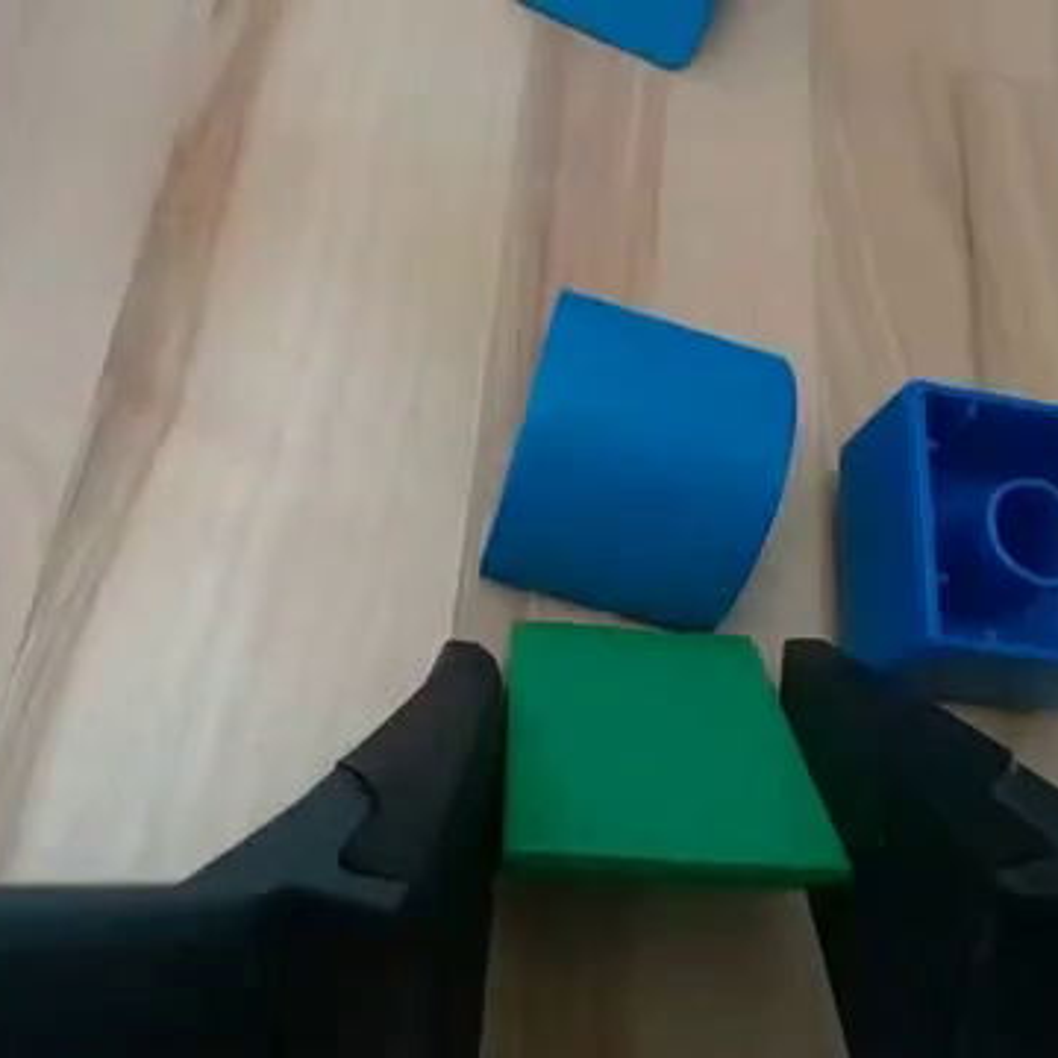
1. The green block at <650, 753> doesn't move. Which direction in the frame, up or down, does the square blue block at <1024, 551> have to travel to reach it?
down
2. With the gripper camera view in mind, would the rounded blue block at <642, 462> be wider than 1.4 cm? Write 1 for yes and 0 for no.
1
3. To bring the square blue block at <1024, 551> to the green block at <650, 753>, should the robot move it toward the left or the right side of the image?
left
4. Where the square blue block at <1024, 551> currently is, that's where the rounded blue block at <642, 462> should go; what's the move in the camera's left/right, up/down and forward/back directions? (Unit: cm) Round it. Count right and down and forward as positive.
(4, 1, 0)
